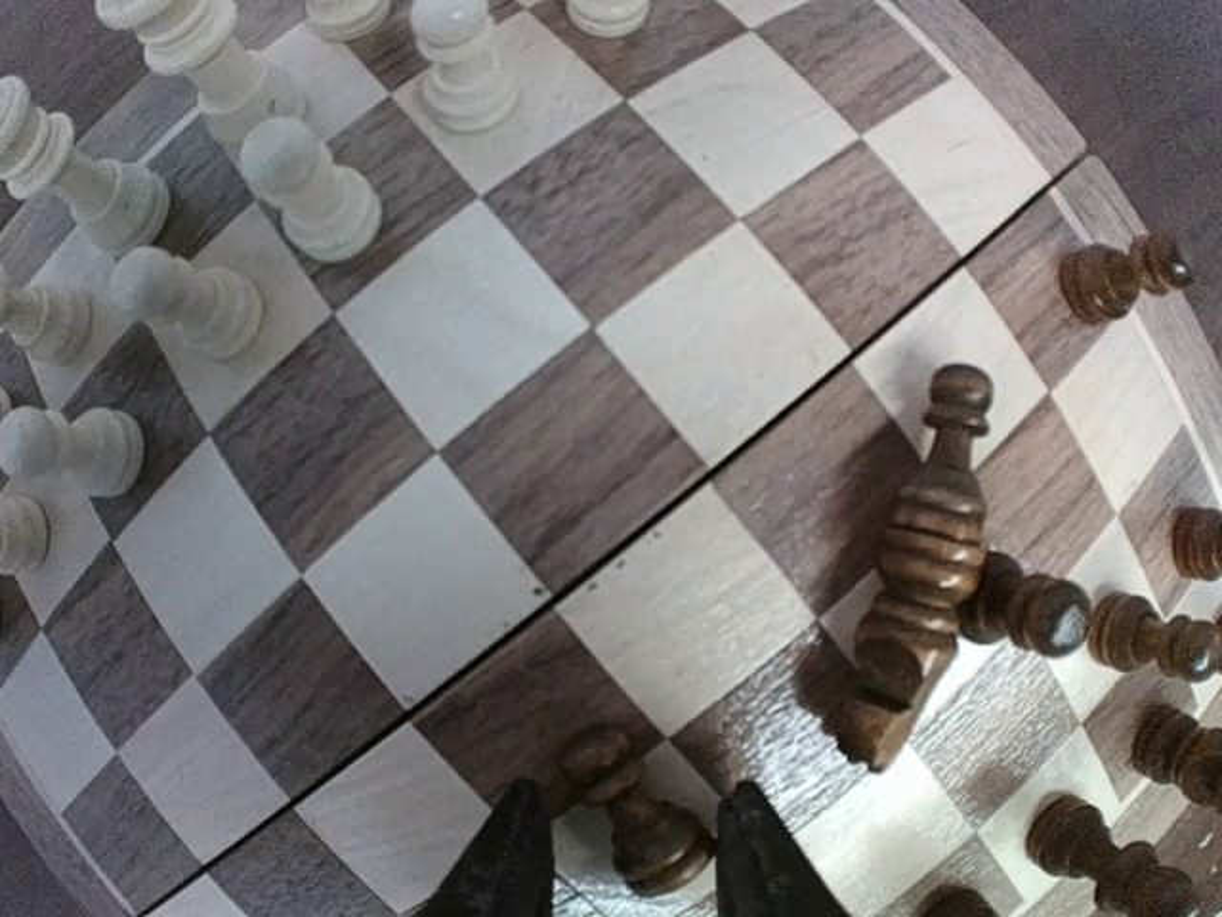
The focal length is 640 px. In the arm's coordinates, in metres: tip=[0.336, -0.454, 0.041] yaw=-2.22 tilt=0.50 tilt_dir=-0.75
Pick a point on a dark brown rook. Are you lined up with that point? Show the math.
Dark brown rook: at (659, 839)
Where the gripper would land: (636, 810)
Gap right in the image: about 0.003 m
Gap up in the image: about -0.001 m
Image right, in the arm's axes = (cos(yaw), sin(yaw)) = (cos(-2.22), sin(-2.22)) = (-0.605, -0.797)
Image up, in the arm's axes = (-sin(yaw), cos(yaw)) = (0.797, -0.605)
Move = gap right * image right + gap up * image up = 0.003 * (-0.605, -0.797) + (-0.001) * (0.797, -0.605) = (-0.003, -0.002) m
New position = tip + move = (0.336, -0.454) + (-0.003, -0.002) = (0.333, -0.456) m
Distance to move = sqrt((-0.003)^2 + (-0.002)^2) = 0.004 m
Lined up (within 0.02 m)? 0.004 < 0.02, so yes
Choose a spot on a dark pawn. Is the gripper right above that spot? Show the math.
Dark pawn: at (1037, 610)
Where the gripper would land: (636, 810)
Gap right in the image: about 0.055 m
Gap up in the image: about 0.033 m
Image right, in the arm's axes = (cos(yaw), sin(yaw)) = (cos(-2.22), sin(-2.22)) = (-0.605, -0.797)
Image up, in the arm's axes = (-sin(yaw), cos(yaw)) = (0.797, -0.605)
Move = gap right * image right + gap up * image up = 0.055 * (-0.605, -0.797) + 0.033 * (0.797, -0.605) = (-0.007, -0.064) m
New position = tip + move = (0.336, -0.454) + (-0.007, -0.064) = (0.329, -0.518) m
Distance to move = sqrt((-0.007)^2 + (-0.064)^2) = 0.064 m
Lined up (within 0.02 m)? 0.064 >= 0.02, so no
